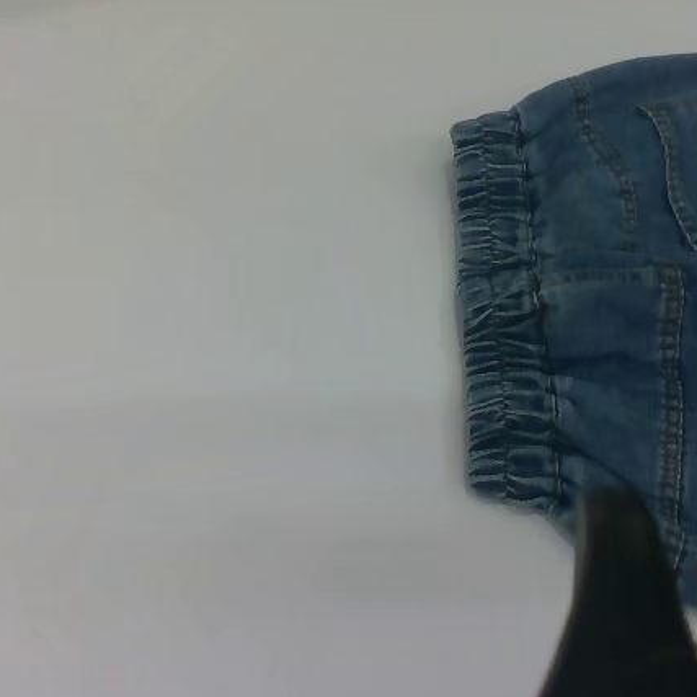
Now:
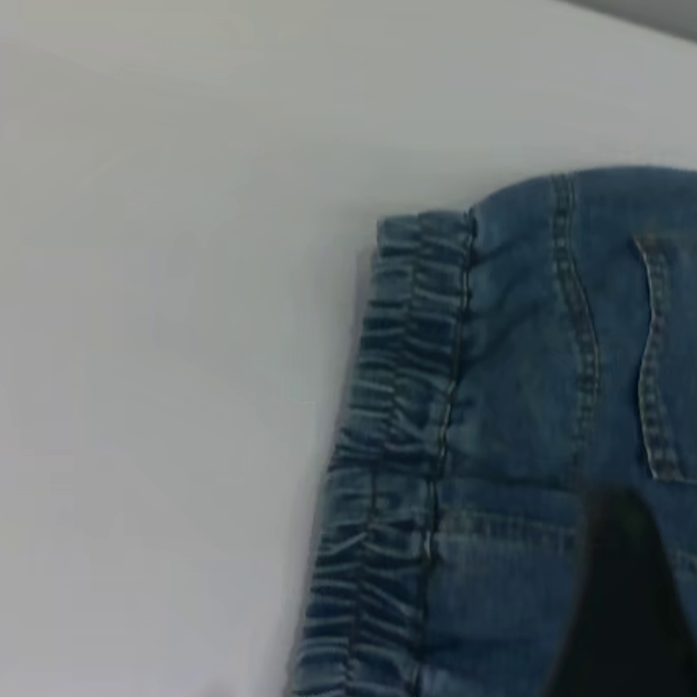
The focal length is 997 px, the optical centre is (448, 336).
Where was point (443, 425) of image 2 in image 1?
[529, 240]
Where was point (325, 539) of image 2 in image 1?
[466, 320]
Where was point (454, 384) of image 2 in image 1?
[530, 215]
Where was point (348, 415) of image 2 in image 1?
[462, 250]
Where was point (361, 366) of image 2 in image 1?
[463, 220]
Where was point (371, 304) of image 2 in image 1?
[459, 180]
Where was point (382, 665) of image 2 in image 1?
[525, 381]
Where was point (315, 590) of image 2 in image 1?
[468, 351]
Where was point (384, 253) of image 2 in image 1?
[459, 145]
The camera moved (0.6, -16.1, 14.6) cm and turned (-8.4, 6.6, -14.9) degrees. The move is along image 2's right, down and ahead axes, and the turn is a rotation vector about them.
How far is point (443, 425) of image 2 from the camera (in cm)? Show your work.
In image 1: (529, 240)
Lens distortion: small
Without the rotation = (529, 240) rotated by (8.4, -6.6, 14.9) degrees = (457, 101)
Parallax in y = 101 - 425 = -324 px
Pixels from centre = 101 - 336 = -235 px
Depth = (focal length · move down - pixels from centre · move ahead) / parallax = (997 · (-16.1) - (-235) · 14.6) / (-324) = (-16051.7 - (-3431)) / (-324) = -12620.7 / (-324) = 39.0 cm
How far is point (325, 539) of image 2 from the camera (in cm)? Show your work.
In image 1: (466, 320)
Lens distortion: small
Without the rotation = (466, 320) rotated by (8.4, -6.6, 14.9) degrees = (374, 164)
Parallax in y = 164 - 539 = -375 px
Pixels from centre = 164 - 336 = -172 px
Depth = (focal length · move down - pixels from centre · move ahead) / parallax = (997 · (-16.1) - (-172) · 14.6) / (-375) = (-16051.7 - (-2511.2)) / (-375) = -13540.5 / (-375) = 36.1 cm
